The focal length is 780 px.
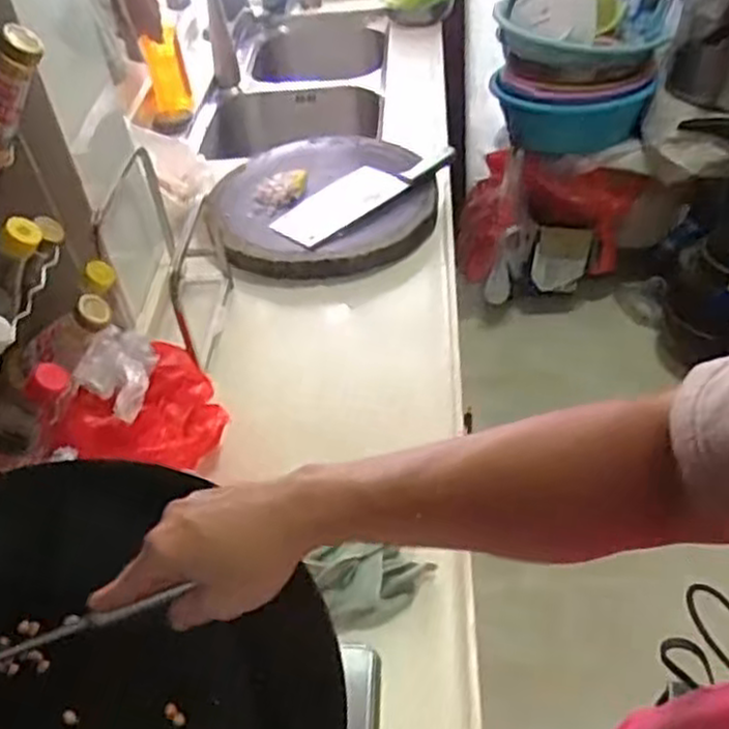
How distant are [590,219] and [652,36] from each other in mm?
452

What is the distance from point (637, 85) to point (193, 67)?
1099 mm

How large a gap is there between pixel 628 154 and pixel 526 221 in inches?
11.46

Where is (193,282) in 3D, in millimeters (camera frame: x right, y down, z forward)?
(-252, -121, 1140)

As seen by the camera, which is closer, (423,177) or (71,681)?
(71,681)

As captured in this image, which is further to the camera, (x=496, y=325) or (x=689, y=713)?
(x=496, y=325)

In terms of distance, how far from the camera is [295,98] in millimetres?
1783

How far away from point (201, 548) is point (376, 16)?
6.045ft

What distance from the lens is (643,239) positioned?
6.862 feet

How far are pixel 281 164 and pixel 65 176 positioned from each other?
55.8 cm

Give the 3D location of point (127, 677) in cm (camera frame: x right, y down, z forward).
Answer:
(-19.1, 25.3, 62.5)

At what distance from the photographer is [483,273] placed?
2074 millimetres

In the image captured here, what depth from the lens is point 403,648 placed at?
71.8 centimetres

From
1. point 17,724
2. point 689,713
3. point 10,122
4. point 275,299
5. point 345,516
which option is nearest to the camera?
point 689,713

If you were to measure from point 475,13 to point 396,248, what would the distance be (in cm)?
120.1

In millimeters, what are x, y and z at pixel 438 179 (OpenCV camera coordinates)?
(124, -308, 1294)

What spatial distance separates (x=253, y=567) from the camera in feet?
1.455

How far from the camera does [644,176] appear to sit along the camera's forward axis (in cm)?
196.5

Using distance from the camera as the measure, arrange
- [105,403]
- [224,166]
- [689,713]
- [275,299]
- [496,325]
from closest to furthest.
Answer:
[689,713] < [105,403] < [275,299] < [224,166] < [496,325]

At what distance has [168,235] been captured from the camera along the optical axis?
1117 millimetres

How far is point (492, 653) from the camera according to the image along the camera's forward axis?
1691 mm

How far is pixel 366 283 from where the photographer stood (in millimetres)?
1147

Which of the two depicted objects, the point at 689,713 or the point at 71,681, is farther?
the point at 71,681
